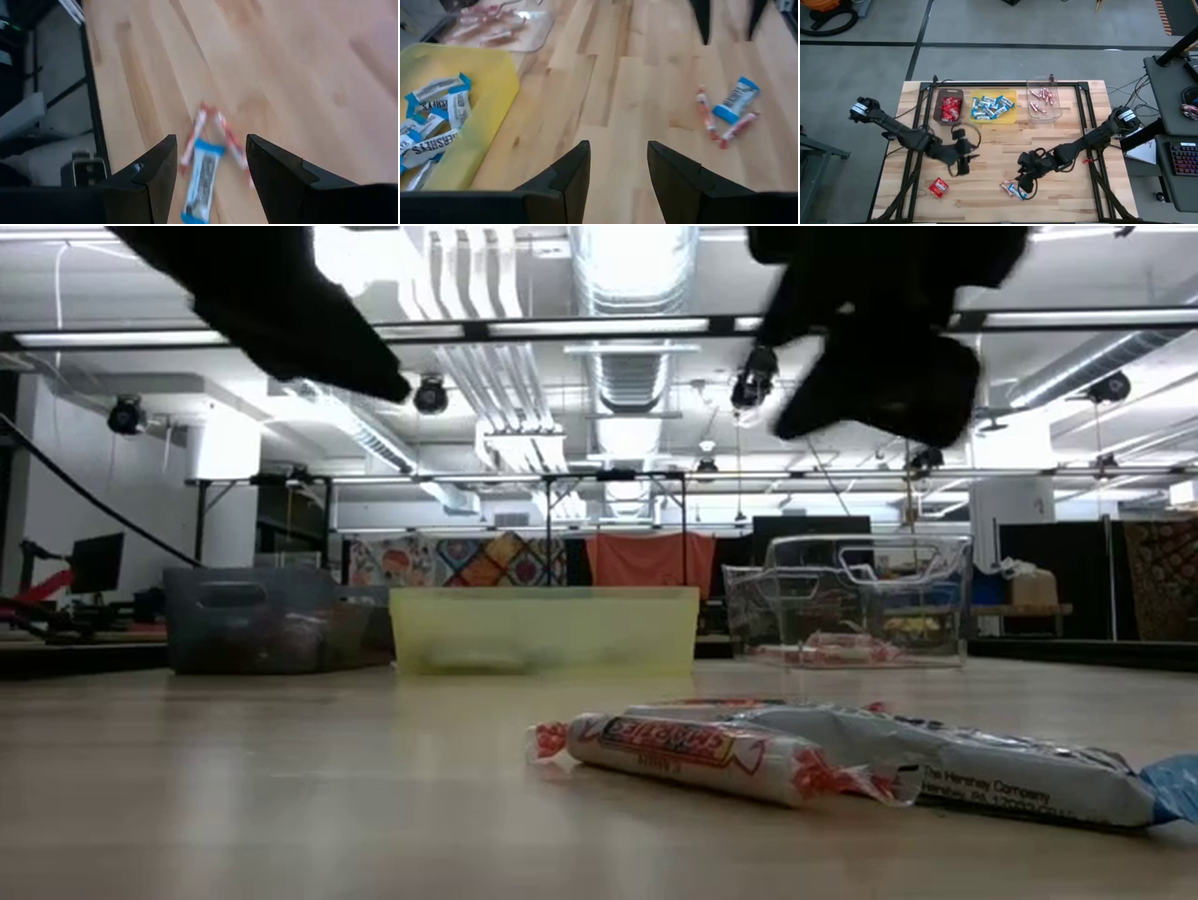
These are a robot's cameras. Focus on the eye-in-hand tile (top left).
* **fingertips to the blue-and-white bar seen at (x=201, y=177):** 11.2 centimeters
